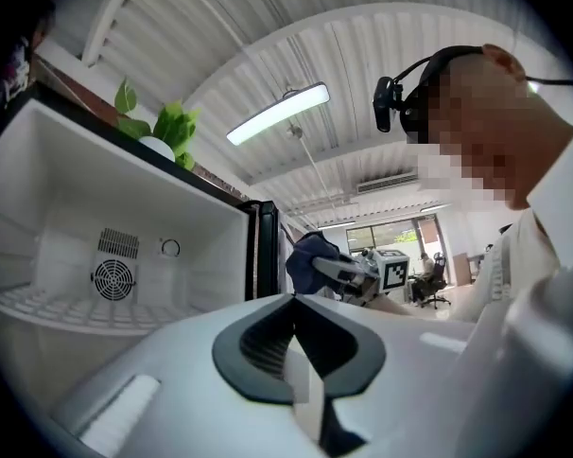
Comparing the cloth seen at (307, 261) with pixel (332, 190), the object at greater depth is pixel (332, 190).
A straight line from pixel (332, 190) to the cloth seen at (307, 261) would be 321 centimeters long.
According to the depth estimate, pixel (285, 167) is 239 centimeters from the camera.
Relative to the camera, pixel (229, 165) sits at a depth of 227 centimeters.
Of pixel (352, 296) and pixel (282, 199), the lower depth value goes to pixel (352, 296).
